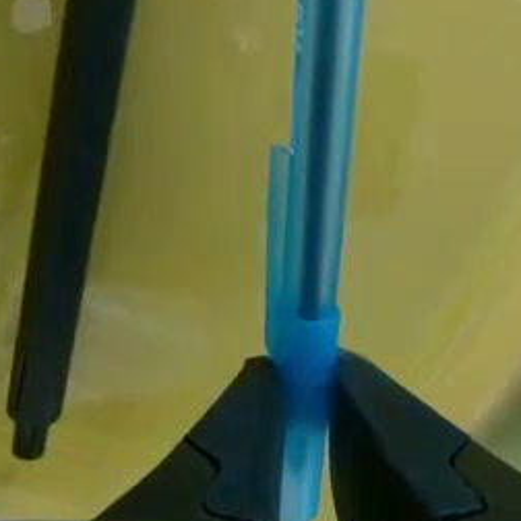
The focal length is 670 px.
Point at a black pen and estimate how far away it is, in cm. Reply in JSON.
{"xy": [79, 160], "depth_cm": 10.5}
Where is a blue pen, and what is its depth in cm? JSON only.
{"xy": [327, 118], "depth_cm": 8.9}
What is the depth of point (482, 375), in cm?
15.5
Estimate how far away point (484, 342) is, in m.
0.15
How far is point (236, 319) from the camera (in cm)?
13.2
